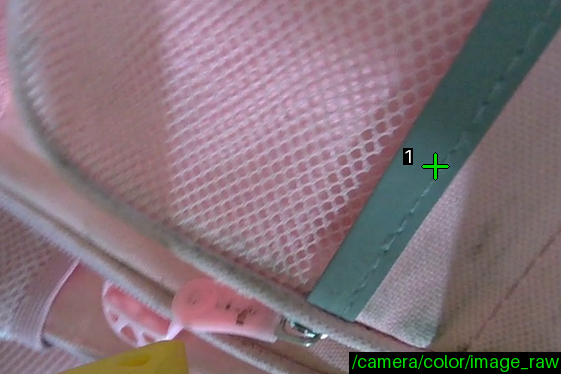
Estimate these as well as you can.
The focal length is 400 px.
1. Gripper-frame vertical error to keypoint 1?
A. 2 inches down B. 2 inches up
B. 2 inches up
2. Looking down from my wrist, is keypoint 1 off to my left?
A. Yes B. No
B. No
